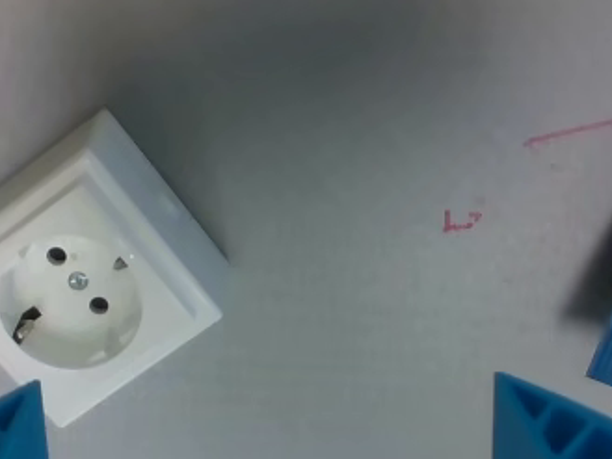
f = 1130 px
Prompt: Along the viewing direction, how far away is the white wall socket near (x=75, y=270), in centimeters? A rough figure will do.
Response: approximately 32cm

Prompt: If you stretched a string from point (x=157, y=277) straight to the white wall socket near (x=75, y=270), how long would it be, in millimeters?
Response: approximately 31mm

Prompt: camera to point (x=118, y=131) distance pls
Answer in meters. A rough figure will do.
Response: approximately 0.34m

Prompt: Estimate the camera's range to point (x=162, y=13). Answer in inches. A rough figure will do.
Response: approximately 13in

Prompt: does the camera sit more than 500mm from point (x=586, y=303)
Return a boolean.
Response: false

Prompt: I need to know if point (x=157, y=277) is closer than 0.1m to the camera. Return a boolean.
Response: false

